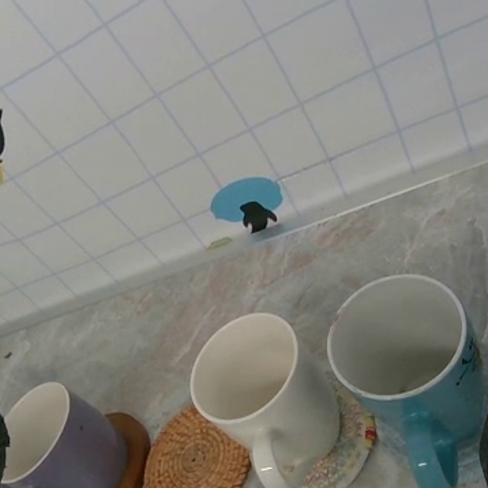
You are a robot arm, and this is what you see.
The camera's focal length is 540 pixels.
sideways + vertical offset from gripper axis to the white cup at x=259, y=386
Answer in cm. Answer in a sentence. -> Aligning the claw with the white cup at x=259, y=386 in gripper coordinates takes 2 centimetres right and 21 centimetres down.
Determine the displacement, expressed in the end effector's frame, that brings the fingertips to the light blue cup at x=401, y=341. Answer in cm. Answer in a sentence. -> In the tool frame, the offset from the fingertips to the light blue cup at x=401, y=341 is 11 centimetres right, 15 centimetres down and 22 centimetres forward.
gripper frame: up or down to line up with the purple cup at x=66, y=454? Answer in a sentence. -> To aim directly at the purple cup at x=66, y=454, the end effector must shift, in its own frame, down.
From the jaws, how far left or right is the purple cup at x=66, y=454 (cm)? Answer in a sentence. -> The horizontal offset in the image from the tool tip to the purple cup at x=66, y=454 is 14 centimetres left.
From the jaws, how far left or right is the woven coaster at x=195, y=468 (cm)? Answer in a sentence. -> The horizontal offset in the image from the tool tip to the woven coaster at x=195, y=468 is 4 centimetres left.
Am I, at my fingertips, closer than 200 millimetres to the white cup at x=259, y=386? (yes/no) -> no
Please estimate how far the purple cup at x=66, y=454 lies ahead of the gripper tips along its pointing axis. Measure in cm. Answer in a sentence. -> The purple cup at x=66, y=454 lies ahead of the gripper tips, along the gripper axis, by 23 centimetres.
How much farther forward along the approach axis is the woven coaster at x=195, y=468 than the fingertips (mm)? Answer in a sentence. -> Projected onto the approach axis, the distance from the fingertips to the woven coaster at x=195, y=468 comes to 244 millimetres.
